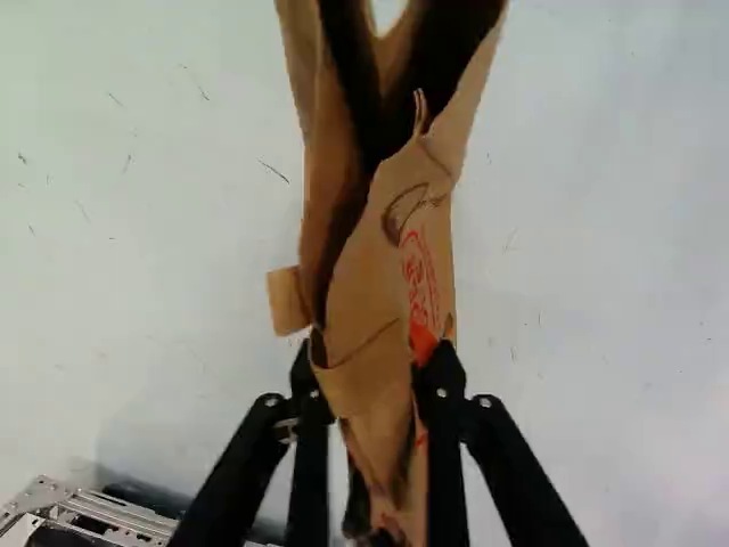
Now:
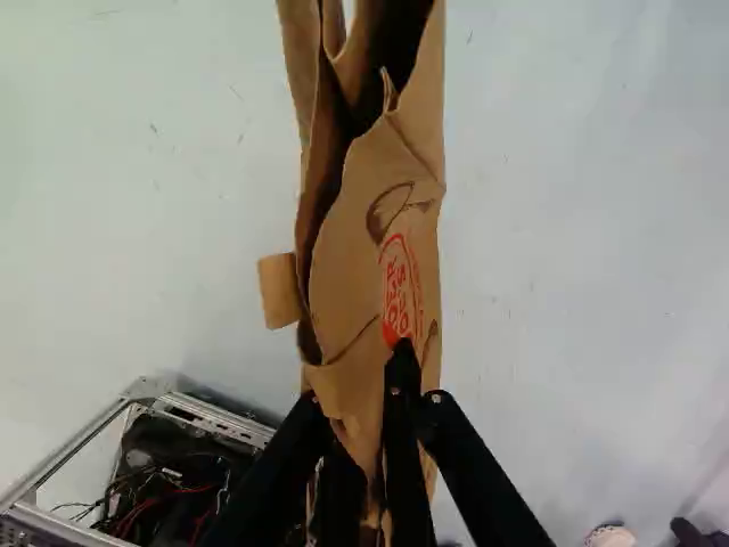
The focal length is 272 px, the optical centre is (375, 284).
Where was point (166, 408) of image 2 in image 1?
[70, 518]
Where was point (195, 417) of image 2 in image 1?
[108, 527]
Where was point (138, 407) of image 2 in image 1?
[33, 519]
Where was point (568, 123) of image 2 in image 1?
[568, 103]
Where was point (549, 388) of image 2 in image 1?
[571, 442]
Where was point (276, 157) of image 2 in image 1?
[176, 179]
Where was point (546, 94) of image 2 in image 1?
[534, 65]
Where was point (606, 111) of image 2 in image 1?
[616, 84]
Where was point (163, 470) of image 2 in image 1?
out of view
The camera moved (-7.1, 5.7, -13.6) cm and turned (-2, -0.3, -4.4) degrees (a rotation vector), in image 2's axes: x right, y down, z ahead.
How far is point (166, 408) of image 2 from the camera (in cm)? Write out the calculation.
Match in image 1: (70, 518)
Lens distortion: too large to triangulate
Estimated depth ≈ 52.1 cm
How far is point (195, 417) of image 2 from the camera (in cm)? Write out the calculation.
Match in image 1: (108, 527)
Lens distortion: too large to triangulate
Estimated depth ≈ 53.7 cm
